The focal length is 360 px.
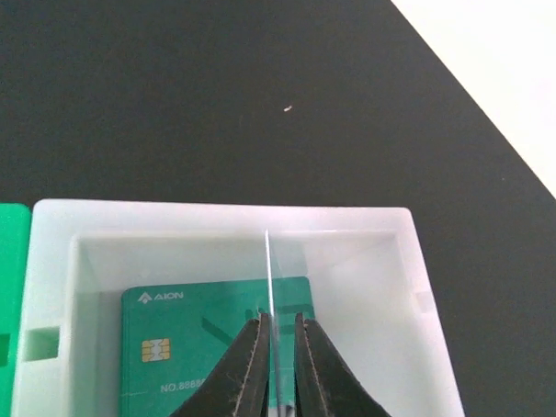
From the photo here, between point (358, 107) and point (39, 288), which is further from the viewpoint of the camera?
point (358, 107)

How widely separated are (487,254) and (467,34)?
197 mm

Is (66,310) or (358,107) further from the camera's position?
(358,107)

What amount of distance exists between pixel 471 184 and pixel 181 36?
24.8 cm

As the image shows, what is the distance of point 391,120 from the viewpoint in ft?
0.942

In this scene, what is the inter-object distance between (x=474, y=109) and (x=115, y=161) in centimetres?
31.5

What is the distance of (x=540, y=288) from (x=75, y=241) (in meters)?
0.317

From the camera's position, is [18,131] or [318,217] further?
[18,131]

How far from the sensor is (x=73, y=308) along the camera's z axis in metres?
0.086

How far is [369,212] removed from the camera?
13.3 centimetres

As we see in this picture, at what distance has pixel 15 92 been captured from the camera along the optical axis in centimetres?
18.7

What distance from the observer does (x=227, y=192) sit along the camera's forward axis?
206 mm

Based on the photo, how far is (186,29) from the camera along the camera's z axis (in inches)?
9.76

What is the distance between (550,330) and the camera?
0.848ft

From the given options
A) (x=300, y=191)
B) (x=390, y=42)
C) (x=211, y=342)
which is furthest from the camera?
(x=390, y=42)

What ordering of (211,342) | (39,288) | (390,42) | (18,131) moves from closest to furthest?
(39,288)
(211,342)
(18,131)
(390,42)

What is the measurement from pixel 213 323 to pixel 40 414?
0.088 m

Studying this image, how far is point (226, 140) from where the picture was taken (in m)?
0.222

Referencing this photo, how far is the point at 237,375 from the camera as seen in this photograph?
63 millimetres

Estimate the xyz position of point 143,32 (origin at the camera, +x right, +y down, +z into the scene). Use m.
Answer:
(-0.087, -0.114, 0.233)

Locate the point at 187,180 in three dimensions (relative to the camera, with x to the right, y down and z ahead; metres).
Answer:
(-0.050, -0.015, 0.200)

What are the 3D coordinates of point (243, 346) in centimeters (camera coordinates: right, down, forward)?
(-0.7, 2.8, 7.4)

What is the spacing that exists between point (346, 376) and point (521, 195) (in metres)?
0.322
